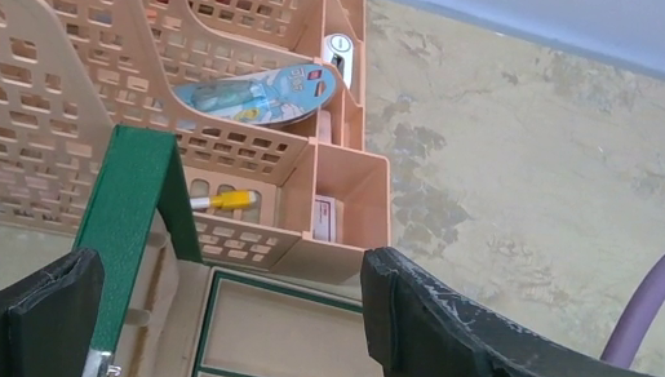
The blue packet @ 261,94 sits 0.449 m from the camera.
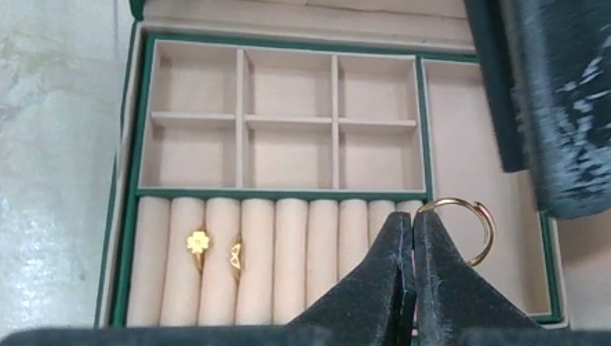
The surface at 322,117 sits 0.329 m from the camera.
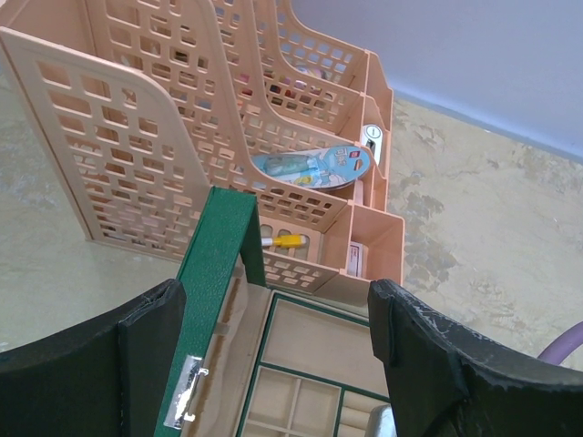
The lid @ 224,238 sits 0.224 m from the camera.
